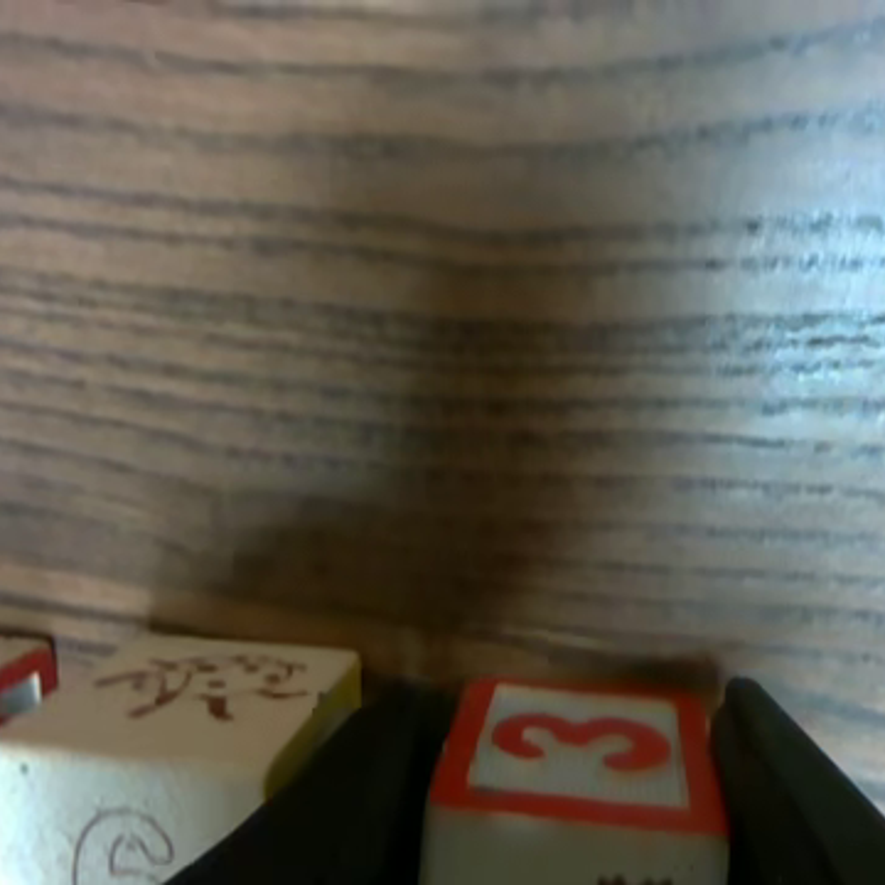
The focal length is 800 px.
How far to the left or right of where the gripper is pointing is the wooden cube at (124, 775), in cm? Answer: left: 4
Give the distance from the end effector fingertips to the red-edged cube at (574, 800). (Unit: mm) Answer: 22
